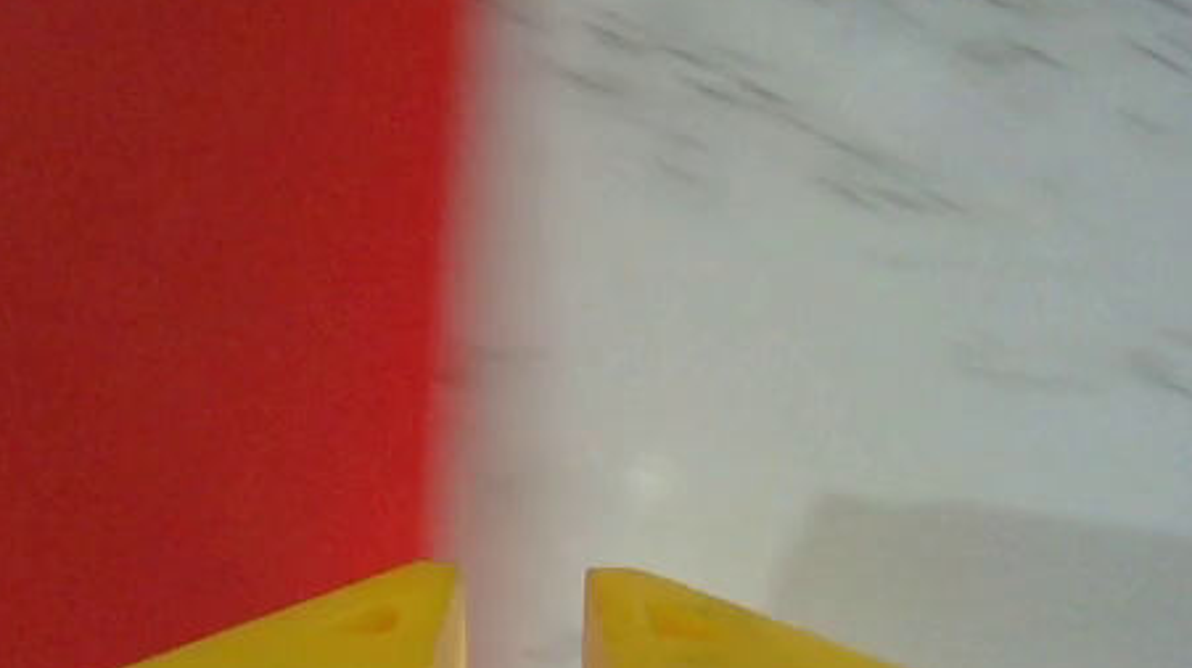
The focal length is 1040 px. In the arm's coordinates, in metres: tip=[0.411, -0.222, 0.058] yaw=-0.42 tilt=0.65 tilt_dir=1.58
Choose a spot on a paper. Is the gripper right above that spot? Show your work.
Paper: pixel (178, 199)
Going straight down, the gripper lands at: (624, 548)
Offset right in the picture: about -0.070 m
Offset up in the picture: about 0.050 m
Picture right, in the arm's axes = (cos(yaw), sin(yaw)) = (cos(-0.42), sin(-0.42)) = (0.913, -0.408)
Picture up, in the arm's axes = (-sin(yaw), cos(yaw)) = (0.408, 0.913)
Move = offset right * picture right + offset up * picture up = -0.070 * (0.913, -0.408) + 0.050 * (0.408, 0.913) = (-0.044, 0.074) m
Goal = tip + move = (0.411, -0.222) + (-0.044, 0.074) = (0.367, -0.148) m
Distance to move = sqrt((-0.044)^2 + 0.074^2) = 0.086 m
Lined up (within 0.02 m)? 0.086 >= 0.02, so no
